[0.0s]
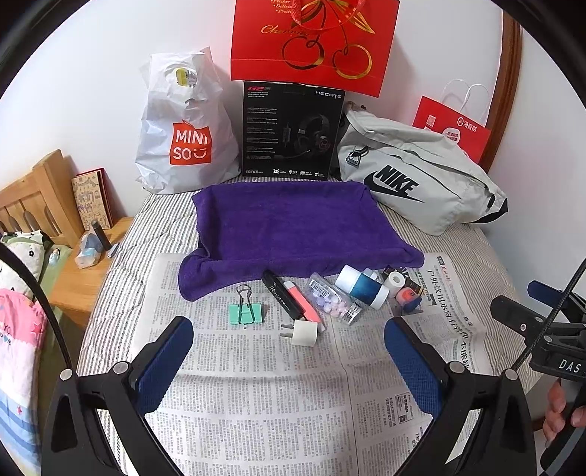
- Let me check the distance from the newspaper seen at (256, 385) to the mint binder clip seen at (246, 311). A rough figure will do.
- approximately 97 mm
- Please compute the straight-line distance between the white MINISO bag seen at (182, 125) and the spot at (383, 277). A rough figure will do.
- approximately 458 mm
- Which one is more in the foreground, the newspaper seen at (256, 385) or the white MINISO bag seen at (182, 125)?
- the newspaper
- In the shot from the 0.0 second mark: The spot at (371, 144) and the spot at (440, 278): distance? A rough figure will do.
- approximately 327 mm
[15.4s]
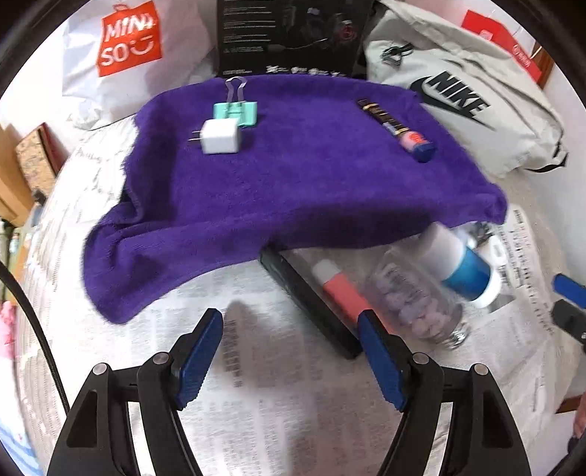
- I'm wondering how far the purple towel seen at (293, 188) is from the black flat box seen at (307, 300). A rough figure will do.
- approximately 88 mm
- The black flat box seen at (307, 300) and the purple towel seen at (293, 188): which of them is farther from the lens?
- the purple towel
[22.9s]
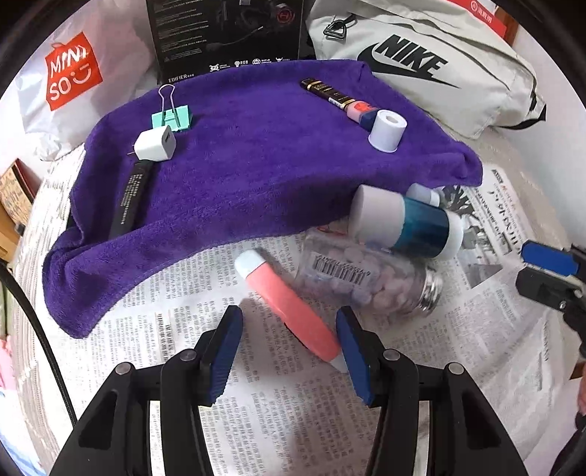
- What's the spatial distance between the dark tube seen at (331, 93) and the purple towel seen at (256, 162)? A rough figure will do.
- approximately 138 mm
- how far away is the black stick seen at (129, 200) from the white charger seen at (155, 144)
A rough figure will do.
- approximately 52 mm
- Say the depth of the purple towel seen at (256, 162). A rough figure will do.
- approximately 173 mm
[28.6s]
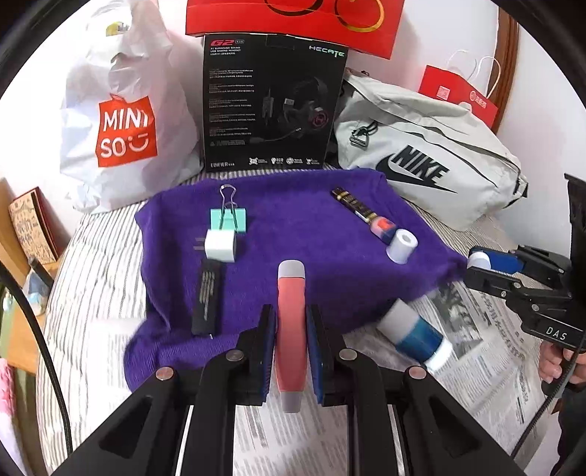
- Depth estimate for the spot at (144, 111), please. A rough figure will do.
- approximately 187 mm
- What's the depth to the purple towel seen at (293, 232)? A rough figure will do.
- approximately 275 mm
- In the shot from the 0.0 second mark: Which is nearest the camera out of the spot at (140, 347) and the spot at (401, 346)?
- the spot at (401, 346)
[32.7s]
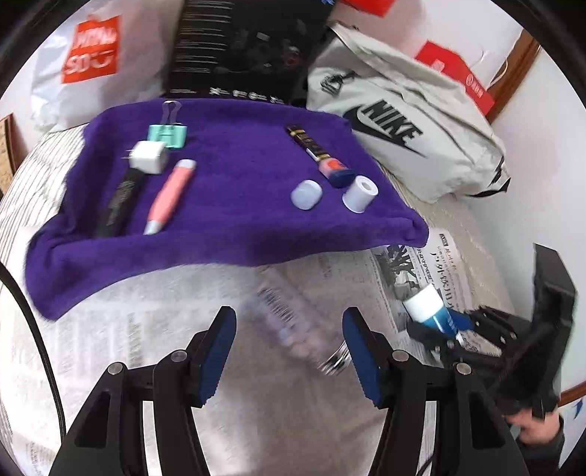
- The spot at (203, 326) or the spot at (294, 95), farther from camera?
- the spot at (294, 95)
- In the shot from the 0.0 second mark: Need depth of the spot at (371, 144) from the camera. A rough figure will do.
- approximately 477 mm
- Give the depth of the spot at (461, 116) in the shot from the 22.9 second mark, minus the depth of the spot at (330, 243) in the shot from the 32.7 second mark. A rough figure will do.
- 35 mm
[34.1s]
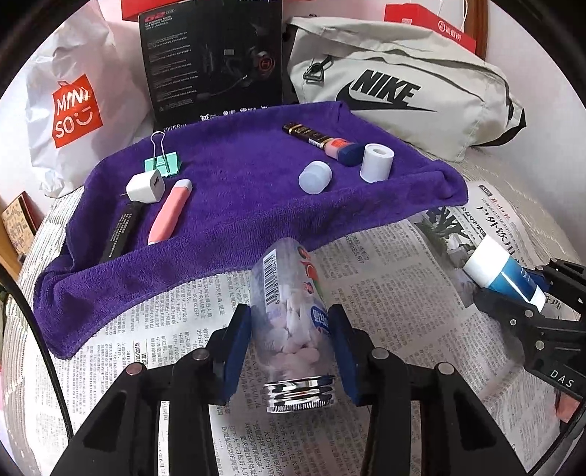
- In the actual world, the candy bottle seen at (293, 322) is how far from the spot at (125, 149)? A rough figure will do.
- approximately 293 mm
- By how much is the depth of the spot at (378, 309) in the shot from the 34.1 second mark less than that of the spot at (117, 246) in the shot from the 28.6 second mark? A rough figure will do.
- 103 mm
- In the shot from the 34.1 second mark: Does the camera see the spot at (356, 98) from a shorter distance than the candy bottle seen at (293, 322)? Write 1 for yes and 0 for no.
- 0
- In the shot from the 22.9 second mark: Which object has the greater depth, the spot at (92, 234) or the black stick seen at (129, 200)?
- the black stick seen at (129, 200)
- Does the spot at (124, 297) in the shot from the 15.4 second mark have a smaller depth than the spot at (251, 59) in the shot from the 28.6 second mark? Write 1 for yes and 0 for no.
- 1
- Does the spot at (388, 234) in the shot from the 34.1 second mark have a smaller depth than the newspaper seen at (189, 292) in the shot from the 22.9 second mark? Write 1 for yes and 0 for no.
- 0
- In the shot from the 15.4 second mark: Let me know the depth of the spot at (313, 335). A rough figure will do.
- approximately 127 mm
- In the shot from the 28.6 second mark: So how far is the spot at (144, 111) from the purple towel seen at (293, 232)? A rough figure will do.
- approximately 232 mm
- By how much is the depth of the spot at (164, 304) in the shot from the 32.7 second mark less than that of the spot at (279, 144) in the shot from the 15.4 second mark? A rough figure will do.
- 63 mm
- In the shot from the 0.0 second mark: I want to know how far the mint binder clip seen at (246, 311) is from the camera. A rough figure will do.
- approximately 276 mm
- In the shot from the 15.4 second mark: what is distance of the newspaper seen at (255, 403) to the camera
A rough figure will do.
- approximately 101 mm
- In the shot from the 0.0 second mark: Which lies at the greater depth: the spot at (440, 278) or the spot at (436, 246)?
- the spot at (436, 246)
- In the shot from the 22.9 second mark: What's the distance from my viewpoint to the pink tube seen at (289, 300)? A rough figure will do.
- approximately 117 mm
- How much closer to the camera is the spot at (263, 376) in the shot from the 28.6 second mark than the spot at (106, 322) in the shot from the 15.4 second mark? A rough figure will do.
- 38 mm
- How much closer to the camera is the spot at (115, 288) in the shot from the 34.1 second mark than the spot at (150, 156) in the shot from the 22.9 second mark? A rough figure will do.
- 53 mm
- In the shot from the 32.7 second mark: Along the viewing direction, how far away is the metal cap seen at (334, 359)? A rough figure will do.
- approximately 129 mm
